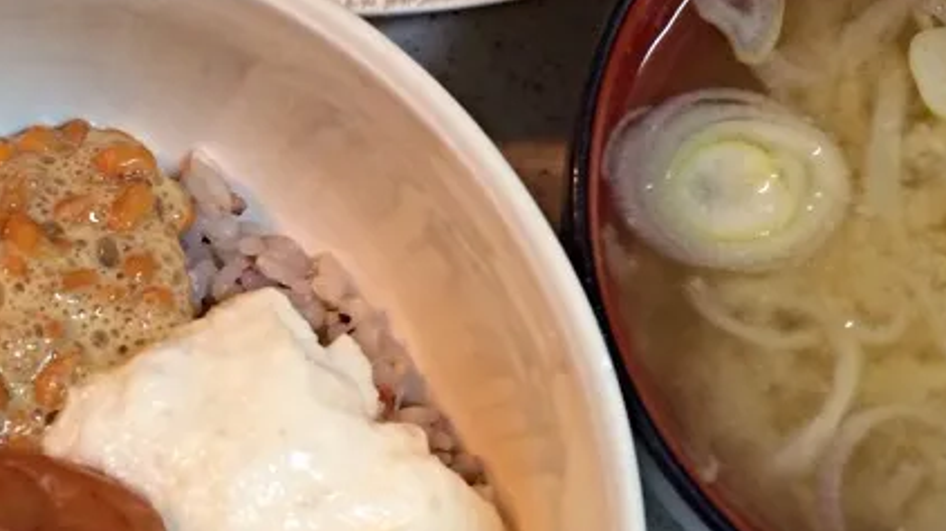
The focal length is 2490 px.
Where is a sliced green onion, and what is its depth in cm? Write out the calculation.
Pixel: (727, 180)
Edges: (608, 162), (850, 198)
Size in pixels = sqrt((850 - 608)**2 + (198 - 162)**2) = 245 px
Real size ~ 2.8 cm
Distance from the camera = focal length * real size / size in pixels = 2490 * 2.8 / 245 = 28.5 cm
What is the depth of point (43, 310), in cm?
26.6
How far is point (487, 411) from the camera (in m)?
0.273
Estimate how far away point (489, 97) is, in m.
0.317
